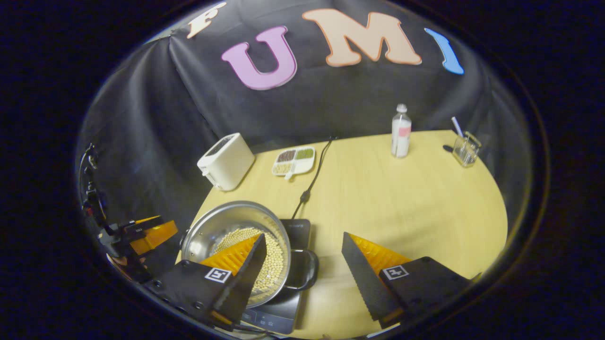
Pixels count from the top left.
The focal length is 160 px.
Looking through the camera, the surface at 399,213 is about 29 cm away.
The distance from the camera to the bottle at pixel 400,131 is 36 cm.
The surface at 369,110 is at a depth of 49 cm.
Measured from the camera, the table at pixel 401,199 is 32 cm away.
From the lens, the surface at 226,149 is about 46 cm away.
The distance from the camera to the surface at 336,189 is 41 cm.
